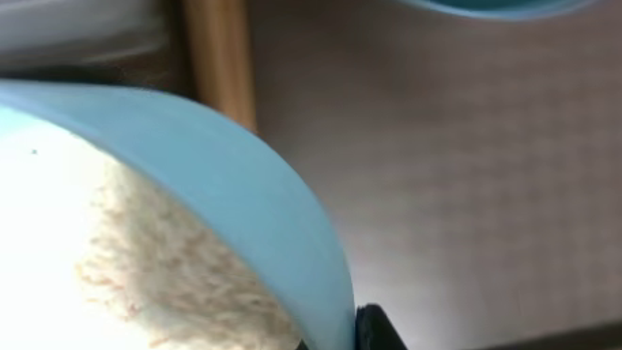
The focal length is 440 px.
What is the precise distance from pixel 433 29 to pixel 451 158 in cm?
7.0

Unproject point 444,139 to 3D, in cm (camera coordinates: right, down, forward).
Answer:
(7.3, -1.9, 23.7)

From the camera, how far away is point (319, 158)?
23.5 cm

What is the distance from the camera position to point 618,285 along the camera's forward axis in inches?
9.77

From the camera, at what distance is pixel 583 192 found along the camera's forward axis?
0.794 ft

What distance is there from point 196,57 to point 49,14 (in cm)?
7.2

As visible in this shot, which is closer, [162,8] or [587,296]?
[162,8]

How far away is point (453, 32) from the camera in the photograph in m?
0.232

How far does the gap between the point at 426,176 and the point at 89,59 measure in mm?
182

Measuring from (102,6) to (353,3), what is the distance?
124mm

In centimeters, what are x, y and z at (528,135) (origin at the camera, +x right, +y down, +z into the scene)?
(12.2, -2.2, 23.8)

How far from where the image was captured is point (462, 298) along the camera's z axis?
0.805 ft

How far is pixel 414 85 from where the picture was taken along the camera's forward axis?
23.4 centimetres

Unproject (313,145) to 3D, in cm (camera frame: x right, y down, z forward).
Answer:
(0.2, -1.6, 23.5)

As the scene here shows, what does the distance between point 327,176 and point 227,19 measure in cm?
9.5

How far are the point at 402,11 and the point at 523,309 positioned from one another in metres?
0.182

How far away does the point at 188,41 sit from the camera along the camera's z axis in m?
0.227

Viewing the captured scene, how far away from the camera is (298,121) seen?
23.3 centimetres

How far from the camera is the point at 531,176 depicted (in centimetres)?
24.0
